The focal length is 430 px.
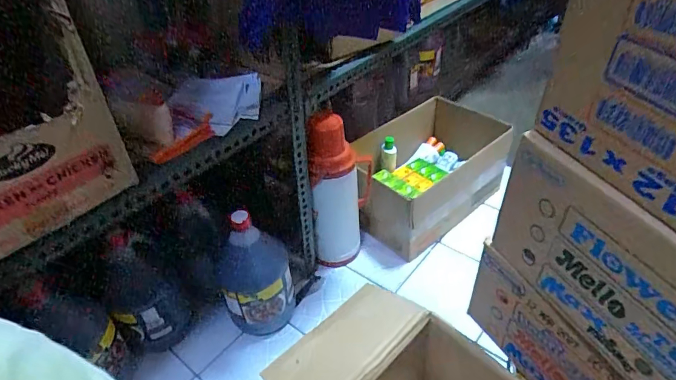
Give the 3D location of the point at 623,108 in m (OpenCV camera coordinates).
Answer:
(0.200, -0.057, 0.304)

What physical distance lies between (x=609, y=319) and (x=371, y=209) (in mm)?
682

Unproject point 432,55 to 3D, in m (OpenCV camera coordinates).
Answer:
(0.278, -0.398, 1.284)

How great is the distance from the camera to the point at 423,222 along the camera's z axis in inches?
39.42

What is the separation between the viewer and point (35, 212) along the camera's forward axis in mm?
481

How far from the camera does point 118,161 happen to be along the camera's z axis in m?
0.536

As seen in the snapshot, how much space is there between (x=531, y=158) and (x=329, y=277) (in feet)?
2.423

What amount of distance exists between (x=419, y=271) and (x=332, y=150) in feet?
1.430

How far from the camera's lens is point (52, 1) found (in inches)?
16.58

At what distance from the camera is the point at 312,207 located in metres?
0.934

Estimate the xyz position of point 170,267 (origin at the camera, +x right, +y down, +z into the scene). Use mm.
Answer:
(-300, 139, 778)

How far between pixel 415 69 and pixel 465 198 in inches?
18.54

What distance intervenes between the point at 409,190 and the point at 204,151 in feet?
1.961

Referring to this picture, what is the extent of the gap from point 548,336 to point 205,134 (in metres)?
0.517

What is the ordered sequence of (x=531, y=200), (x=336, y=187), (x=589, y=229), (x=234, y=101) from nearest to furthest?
(x=589, y=229)
(x=531, y=200)
(x=234, y=101)
(x=336, y=187)

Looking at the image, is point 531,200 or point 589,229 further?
point 531,200

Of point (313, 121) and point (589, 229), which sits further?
point (313, 121)

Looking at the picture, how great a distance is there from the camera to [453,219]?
1094mm

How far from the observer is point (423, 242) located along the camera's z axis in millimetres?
1097

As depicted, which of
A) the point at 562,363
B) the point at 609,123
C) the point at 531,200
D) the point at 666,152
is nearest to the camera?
the point at 666,152

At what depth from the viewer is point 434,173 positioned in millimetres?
1150

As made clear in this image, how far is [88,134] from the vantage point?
0.499m

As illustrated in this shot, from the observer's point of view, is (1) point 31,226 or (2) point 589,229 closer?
(2) point 589,229
